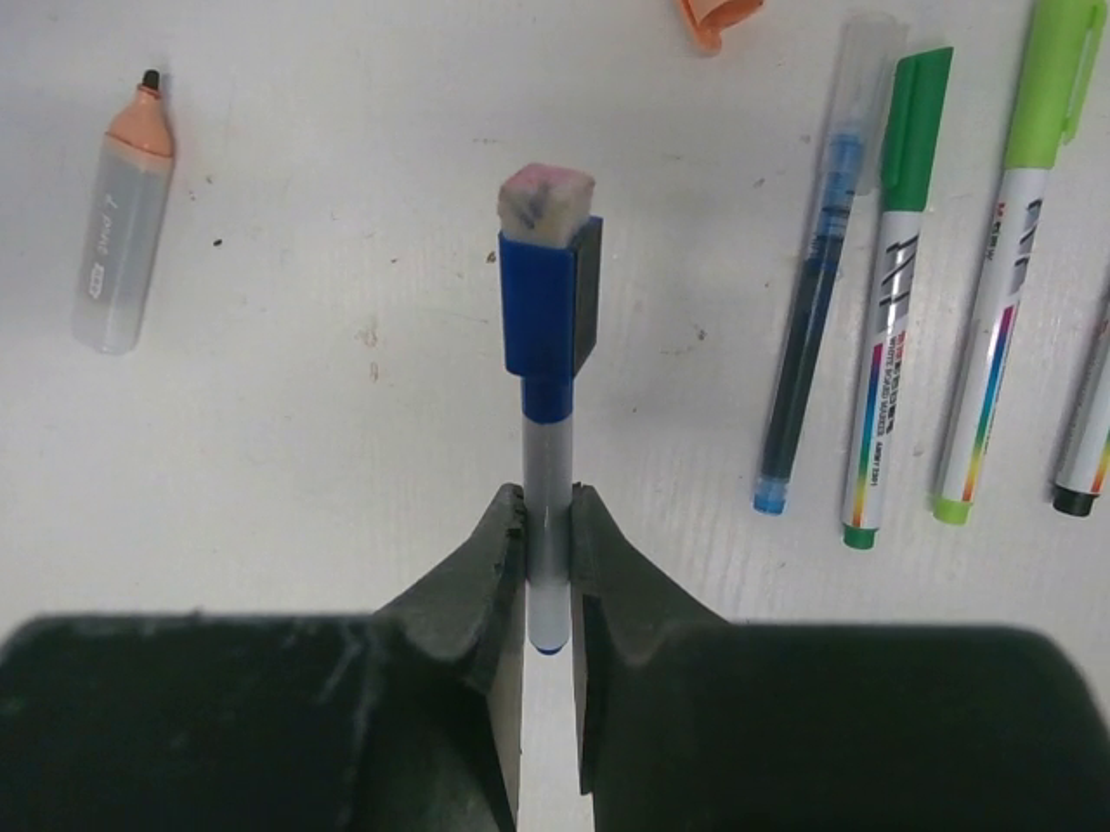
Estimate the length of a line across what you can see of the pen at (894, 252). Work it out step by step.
Physical size ≈ 13.8 cm
Opposite edges: (849, 545), (925, 52)
Size in pixels = √((925 - 849)² + (545 - 52)²) = 499 px
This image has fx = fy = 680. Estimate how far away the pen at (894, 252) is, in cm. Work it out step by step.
Depth = focal length × physical size / size in pixels = 680 × 13.8 / 499 = 18.8 cm
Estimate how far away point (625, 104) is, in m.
0.20
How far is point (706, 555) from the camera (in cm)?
22.6
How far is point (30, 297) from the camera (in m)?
0.27
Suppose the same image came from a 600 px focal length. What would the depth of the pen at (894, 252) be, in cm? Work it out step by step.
Depth = focal length × physical size / size in pixels = 600 × 13.8 / 499 = 16.6 cm
